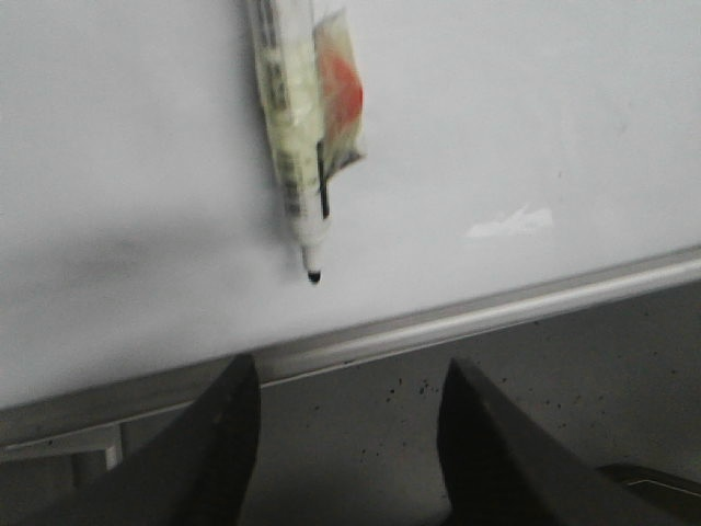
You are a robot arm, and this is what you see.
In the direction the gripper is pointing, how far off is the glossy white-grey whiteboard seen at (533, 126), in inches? 3.4 in.
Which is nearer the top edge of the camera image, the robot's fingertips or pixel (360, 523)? The robot's fingertips.
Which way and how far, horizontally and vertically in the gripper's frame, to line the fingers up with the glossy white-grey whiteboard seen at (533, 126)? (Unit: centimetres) Right by 6.3 cm; up by 4.4 cm.
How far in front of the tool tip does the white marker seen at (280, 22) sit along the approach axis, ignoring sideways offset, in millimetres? 36 mm.
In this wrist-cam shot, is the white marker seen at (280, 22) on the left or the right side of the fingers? Left.
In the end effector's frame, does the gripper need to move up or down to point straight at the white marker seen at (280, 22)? Up.
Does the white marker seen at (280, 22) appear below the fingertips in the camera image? No.
